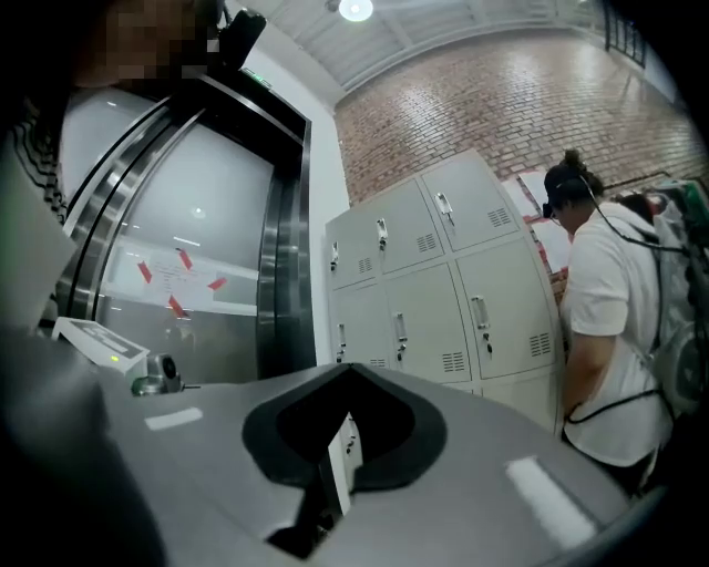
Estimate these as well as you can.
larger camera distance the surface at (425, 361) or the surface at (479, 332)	the surface at (425, 361)
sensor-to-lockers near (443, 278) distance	560 mm
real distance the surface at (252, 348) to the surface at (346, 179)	1685 mm
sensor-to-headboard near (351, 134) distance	not in the image
